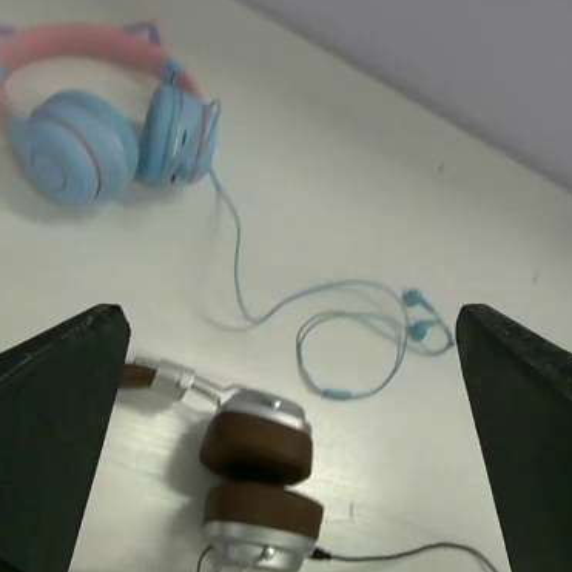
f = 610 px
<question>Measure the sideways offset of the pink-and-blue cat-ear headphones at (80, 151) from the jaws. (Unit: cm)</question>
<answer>Measured left/right from the fingertips, the pink-and-blue cat-ear headphones at (80, 151) sits 15.4 cm to the left.</answer>
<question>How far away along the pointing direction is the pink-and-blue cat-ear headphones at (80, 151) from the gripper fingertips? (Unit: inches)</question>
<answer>Projected onto the approach axis, the distance from the fingertips to the pink-and-blue cat-ear headphones at (80, 151) comes to 9.2 in.</answer>
